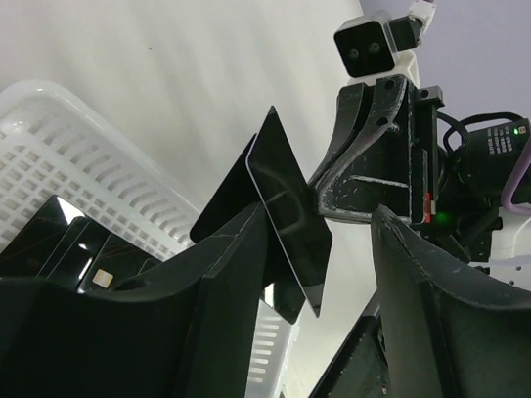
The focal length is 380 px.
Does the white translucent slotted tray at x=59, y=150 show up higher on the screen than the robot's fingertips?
yes
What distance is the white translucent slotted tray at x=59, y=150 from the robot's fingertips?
roughly 19.3 cm
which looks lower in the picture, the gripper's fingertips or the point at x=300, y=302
the point at x=300, y=302
